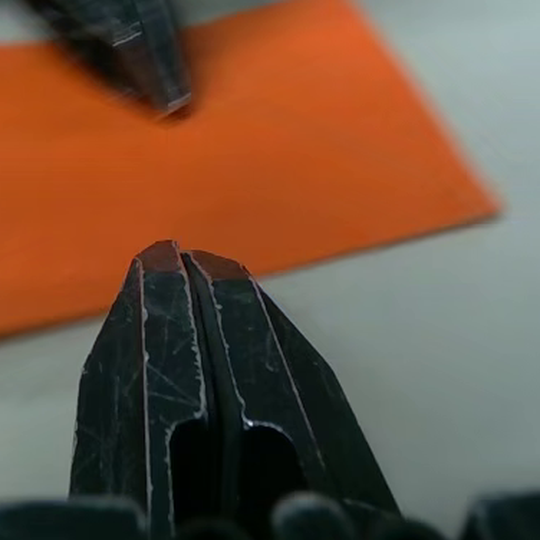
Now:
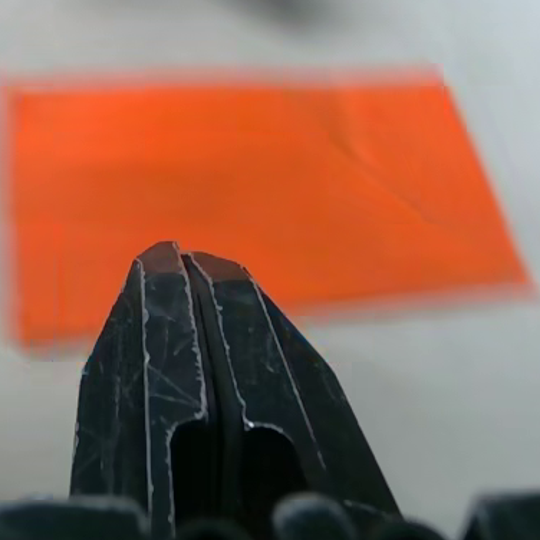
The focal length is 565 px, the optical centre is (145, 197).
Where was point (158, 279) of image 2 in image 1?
on the gripper
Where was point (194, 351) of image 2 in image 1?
on the gripper
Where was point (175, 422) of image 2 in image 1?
on the gripper
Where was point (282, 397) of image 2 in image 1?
on the gripper
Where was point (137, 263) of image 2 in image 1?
on the gripper
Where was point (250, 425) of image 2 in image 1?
on the gripper
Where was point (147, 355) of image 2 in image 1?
on the gripper
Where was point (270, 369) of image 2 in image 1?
on the gripper
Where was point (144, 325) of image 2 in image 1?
on the gripper
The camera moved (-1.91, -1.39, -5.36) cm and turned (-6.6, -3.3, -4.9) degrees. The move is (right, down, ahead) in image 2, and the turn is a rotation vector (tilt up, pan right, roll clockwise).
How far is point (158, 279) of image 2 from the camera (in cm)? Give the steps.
Match in image 1: it moves with the camera, so can't triangulate
Depth: about 7.4 cm
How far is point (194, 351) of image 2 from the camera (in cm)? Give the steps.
Match in image 1: it moves with the camera, so can't triangulate
Depth: about 6.5 cm
